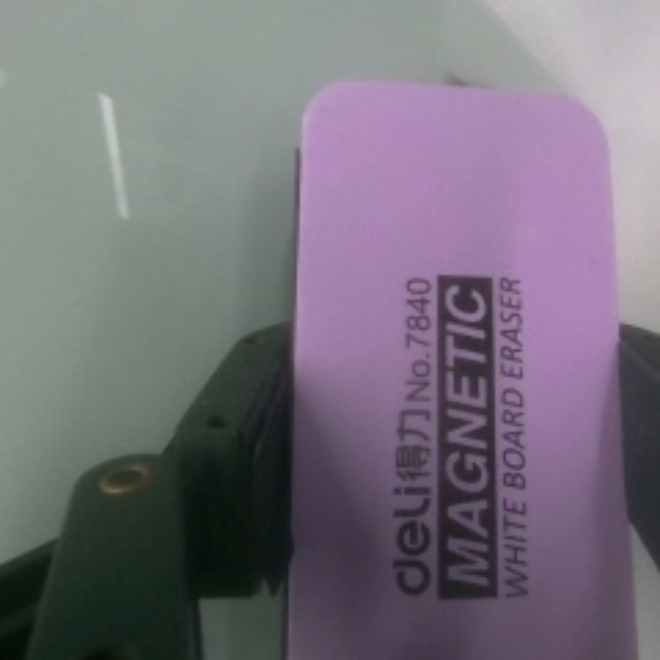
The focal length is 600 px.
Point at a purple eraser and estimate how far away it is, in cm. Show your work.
Pixel: (460, 529)
Opposite edges: (295, 371), (614, 371)
Apparent span = 614 - 295 = 319 px
Physical span ≈ 4.4 cm
Distance = focal length · physical span / apparent span = 600 · 4.4 / 319 = 8.3 cm
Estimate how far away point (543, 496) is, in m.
0.079
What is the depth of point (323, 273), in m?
0.080
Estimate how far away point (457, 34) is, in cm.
26.6
